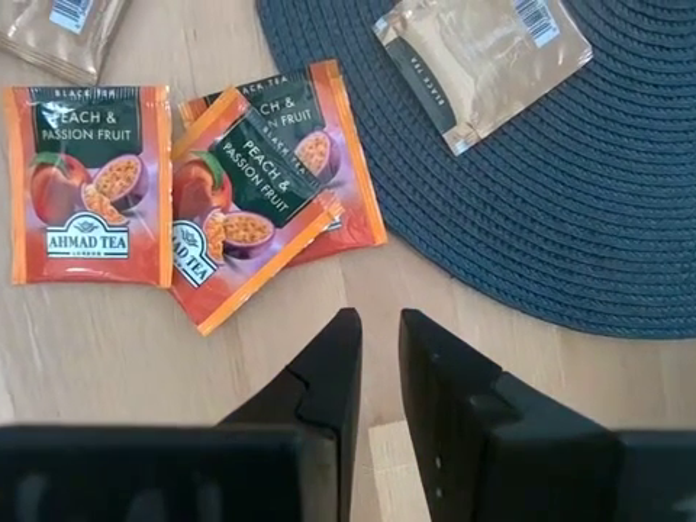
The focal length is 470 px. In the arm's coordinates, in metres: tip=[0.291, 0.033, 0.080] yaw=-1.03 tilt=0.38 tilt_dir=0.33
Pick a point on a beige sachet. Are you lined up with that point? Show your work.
Beige sachet: at (486, 52)
Where the gripper would land: (345, 306)
Offset right in the picture ≈ 0.059 m
Offset up in the picture ≈ 0.106 m
Picture right, in the arm's axes = (cos(yaw), sin(yaw)) = (cos(-1.03), sin(-1.03)) = (0.515, -0.857)
Picture up, in the arm's axes = (-sin(yaw), cos(yaw)) = (0.857, 0.515)
Move = offset right * picture right + offset up * picture up = 0.059 * (0.515, -0.857) + 0.106 * (0.857, 0.515) = (0.121, 0.004) m
Goal = tip + move = (0.291, 0.033) + (0.121, 0.004) = (0.412, 0.037) m
Distance to move = sqrt(0.121^2 + 0.004^2) = 0.121 m
Lined up (within 0.02 m)? 0.121 >= 0.02, so no
